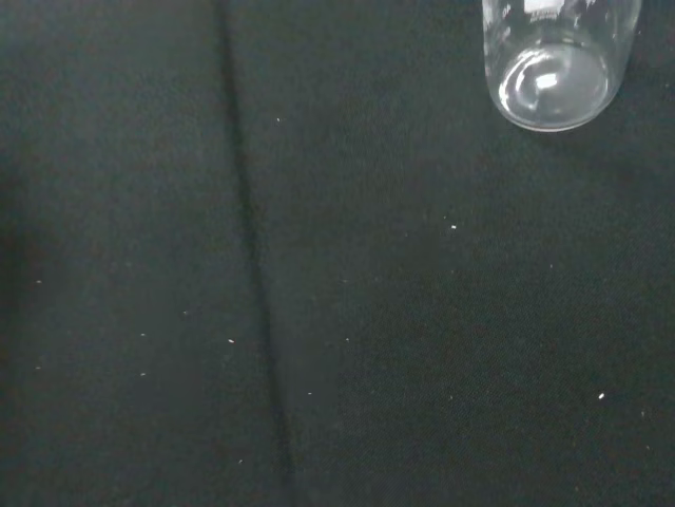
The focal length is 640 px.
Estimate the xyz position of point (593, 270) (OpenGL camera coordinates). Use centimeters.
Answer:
(8.8, -0.6, -22.5)

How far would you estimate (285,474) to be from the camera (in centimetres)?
22.0

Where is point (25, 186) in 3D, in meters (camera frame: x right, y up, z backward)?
(-0.144, 0.031, -0.298)

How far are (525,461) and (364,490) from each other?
5.3 centimetres

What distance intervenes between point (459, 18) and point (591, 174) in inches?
3.70

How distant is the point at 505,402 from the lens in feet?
0.70

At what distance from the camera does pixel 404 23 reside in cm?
28.7

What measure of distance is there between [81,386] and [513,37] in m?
0.20

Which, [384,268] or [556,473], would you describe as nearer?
[556,473]

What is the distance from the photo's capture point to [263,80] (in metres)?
0.29

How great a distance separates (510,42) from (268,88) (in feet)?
0.37

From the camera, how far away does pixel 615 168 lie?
0.24m

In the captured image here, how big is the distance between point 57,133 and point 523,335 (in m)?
0.23

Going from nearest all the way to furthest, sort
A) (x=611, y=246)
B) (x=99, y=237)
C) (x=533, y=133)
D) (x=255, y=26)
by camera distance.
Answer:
(x=611, y=246) → (x=533, y=133) → (x=99, y=237) → (x=255, y=26)

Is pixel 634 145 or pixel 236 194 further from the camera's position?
pixel 236 194

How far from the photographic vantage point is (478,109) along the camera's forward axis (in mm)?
261

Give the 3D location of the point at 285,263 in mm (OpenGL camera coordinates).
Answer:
(-22, -4, -252)

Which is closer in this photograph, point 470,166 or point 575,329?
point 575,329

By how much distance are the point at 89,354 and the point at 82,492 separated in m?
0.05

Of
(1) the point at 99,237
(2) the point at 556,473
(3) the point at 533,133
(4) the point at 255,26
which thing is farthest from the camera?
(4) the point at 255,26

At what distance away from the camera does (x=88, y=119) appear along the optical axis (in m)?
0.31

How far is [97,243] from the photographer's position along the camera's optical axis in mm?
276

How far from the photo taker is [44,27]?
0.34 metres
